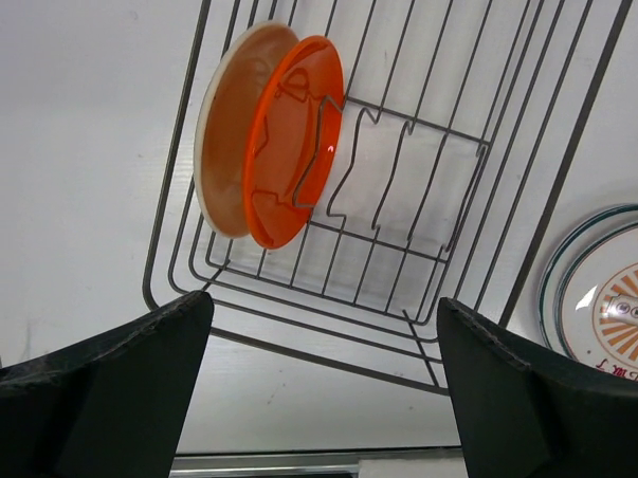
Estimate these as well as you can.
Operator: Tell me which is closer to the gripper's fingertips, the orange plate at (309, 74) or the cream plate at (617, 295).
Robot: orange plate
Operator: For the gripper to line itself up with the orange-backed plate at (243, 73), does it need to move left or right?
Robot: left
Operator: Given the cream plate at (617, 295), is the orange-backed plate at (243, 73) down or up from it in the picture?
Robot: up
